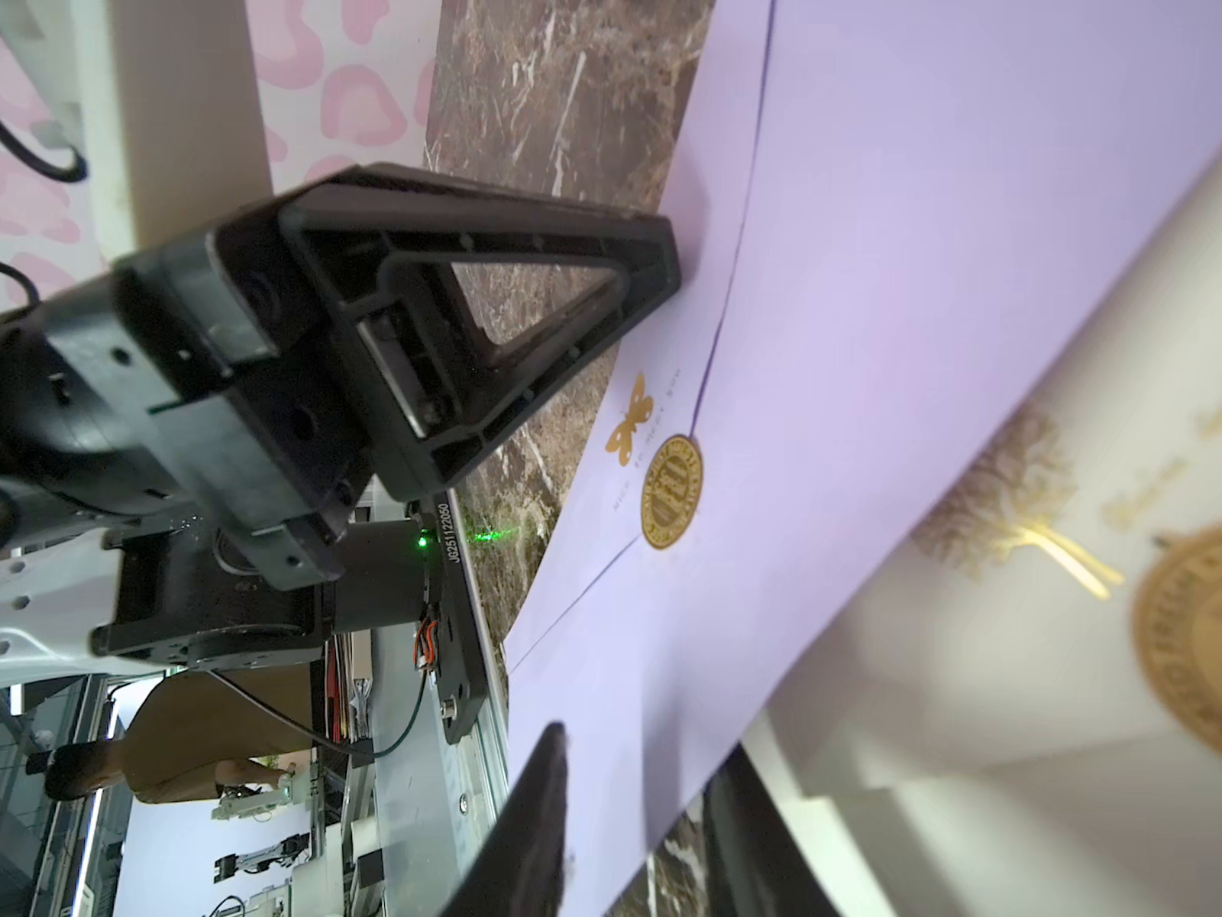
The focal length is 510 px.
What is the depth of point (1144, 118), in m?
0.055
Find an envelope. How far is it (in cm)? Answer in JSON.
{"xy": [985, 144], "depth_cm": 6.4}
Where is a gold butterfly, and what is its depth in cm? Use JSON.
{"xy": [639, 409], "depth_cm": 14.8}
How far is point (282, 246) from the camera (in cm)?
8.8
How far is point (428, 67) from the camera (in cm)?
42.6
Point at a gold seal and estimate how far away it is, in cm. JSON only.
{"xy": [674, 472], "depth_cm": 13.3}
